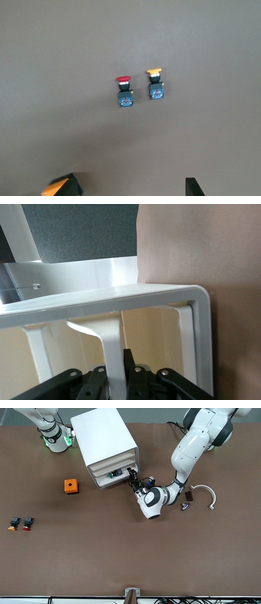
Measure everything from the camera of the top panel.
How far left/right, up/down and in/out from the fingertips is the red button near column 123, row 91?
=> left: 3.8 centimeters, up: 8.2 centimeters, forward: 33.1 centimeters
